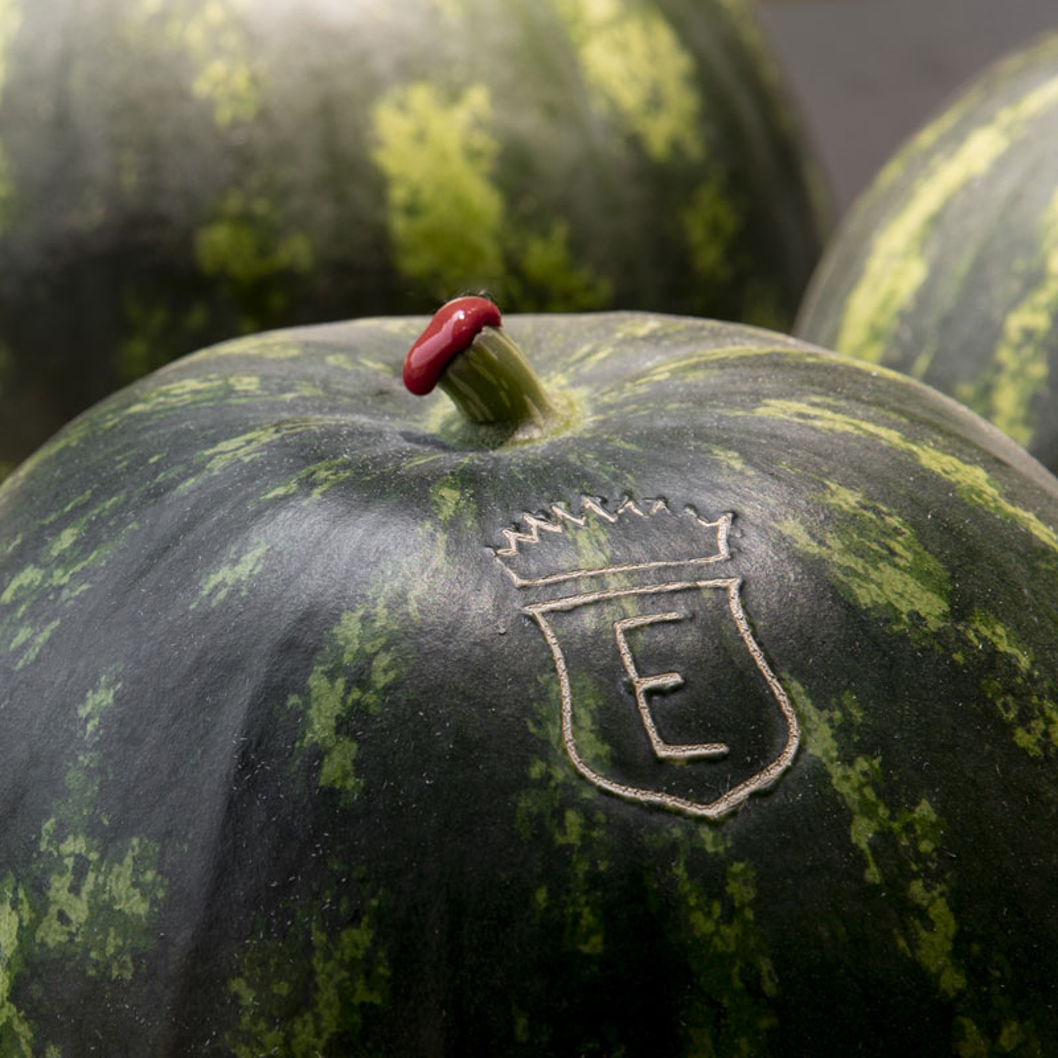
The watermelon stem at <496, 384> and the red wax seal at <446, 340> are 1.4 centimetres apart.
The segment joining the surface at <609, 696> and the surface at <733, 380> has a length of 9.9 centimetres.
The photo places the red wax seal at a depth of 44.7 centimetres.
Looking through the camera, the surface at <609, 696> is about 39.7 centimetres away.
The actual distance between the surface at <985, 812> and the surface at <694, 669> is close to 5.6 centimetres.
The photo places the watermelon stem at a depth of 45.3 centimetres.
